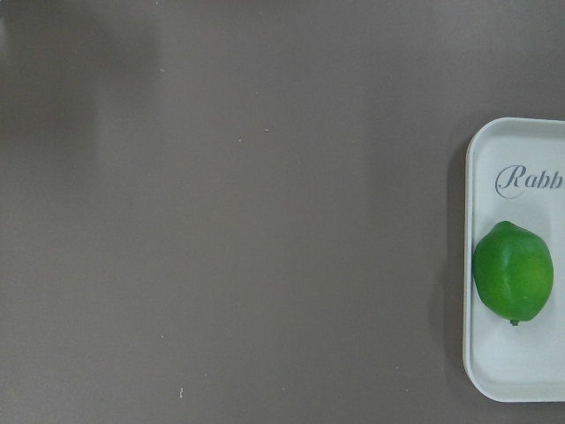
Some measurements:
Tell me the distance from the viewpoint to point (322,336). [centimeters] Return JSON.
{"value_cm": 32.7}
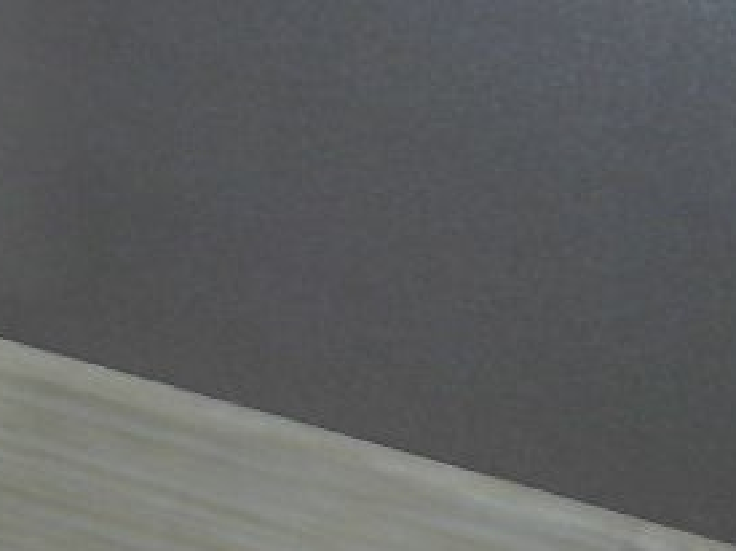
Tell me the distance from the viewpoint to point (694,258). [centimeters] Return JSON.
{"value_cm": 19.6}
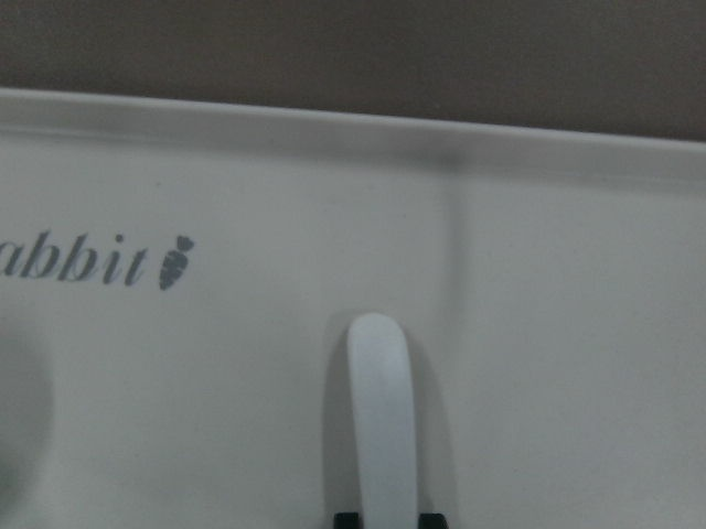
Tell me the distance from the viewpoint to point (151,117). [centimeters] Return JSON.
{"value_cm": 17.0}
